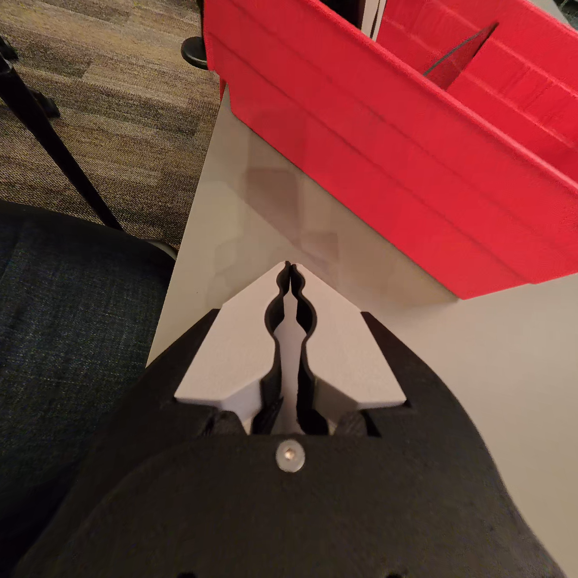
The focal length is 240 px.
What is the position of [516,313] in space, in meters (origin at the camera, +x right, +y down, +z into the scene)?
(0.198, 0.022, 0.211)

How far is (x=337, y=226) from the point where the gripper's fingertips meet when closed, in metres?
0.078

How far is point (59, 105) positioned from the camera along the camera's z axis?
1023 millimetres

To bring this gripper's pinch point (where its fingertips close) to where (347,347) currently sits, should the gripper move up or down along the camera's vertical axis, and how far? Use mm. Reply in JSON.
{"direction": "down", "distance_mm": 34}

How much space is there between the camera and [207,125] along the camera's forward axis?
3.811 ft

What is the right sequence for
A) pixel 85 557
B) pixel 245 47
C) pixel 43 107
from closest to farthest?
pixel 85 557 → pixel 245 47 → pixel 43 107

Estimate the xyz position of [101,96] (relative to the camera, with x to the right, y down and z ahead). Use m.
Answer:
(-0.843, -0.865, 1.089)

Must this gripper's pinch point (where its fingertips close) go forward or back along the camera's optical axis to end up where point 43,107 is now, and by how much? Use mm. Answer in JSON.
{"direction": "forward", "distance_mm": 800}

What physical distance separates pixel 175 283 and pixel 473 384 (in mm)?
223

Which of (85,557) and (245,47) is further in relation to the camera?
(245,47)

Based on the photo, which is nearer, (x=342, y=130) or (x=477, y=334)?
(x=342, y=130)

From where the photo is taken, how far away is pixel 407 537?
0.131 ft

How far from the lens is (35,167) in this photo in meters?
0.904

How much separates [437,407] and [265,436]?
45 mm

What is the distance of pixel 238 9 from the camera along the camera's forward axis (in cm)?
15.2

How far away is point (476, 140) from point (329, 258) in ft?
0.350

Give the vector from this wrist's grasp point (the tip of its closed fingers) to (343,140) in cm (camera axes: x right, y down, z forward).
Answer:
(3.8, -8.8, 1.6)

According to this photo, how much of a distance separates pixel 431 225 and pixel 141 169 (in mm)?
1174

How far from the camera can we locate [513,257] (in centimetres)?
14.6

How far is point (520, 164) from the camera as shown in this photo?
0.112m

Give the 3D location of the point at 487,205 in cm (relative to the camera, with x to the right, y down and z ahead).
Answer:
(11.0, -4.6, 13.4)

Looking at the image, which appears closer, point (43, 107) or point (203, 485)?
point (203, 485)

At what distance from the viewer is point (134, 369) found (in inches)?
6.87

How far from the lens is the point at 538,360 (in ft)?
0.647

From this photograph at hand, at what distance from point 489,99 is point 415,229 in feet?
0.584

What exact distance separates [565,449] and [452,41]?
1.179 ft

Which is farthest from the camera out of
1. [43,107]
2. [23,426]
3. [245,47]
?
[43,107]
